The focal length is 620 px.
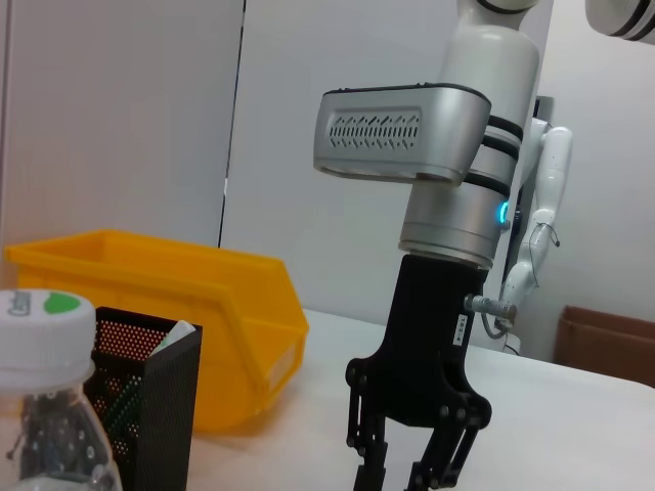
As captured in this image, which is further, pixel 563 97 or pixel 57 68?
pixel 563 97

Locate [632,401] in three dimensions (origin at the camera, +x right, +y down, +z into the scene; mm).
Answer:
(337, 166, 680)

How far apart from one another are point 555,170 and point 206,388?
1.964m

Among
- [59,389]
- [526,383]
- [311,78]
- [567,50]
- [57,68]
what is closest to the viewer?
[59,389]

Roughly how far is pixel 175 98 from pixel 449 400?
527 millimetres

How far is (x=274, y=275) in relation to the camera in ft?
1.858

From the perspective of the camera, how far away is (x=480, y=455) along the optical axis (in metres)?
0.506

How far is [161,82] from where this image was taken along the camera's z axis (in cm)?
70.0

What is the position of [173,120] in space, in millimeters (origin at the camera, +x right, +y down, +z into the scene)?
(-173, -151, 736)

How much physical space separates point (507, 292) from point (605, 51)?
42.28 inches

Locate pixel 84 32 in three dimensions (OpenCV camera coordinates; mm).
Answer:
(-215, -197, 574)

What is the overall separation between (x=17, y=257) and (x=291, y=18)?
0.516 meters

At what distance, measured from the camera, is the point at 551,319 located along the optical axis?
270.7cm

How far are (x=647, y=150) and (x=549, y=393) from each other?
2.205 meters

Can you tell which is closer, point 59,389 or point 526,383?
point 59,389

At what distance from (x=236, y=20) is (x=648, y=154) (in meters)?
2.206

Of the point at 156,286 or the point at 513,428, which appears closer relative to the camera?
the point at 156,286

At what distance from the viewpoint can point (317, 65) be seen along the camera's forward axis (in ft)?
2.740

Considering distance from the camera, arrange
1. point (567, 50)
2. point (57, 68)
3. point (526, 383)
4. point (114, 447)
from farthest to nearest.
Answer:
point (567, 50)
point (526, 383)
point (57, 68)
point (114, 447)

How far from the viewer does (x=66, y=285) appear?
1.550ft

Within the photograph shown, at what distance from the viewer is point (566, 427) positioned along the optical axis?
585 millimetres

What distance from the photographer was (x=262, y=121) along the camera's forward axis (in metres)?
0.866

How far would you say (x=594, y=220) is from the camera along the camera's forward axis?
2607mm
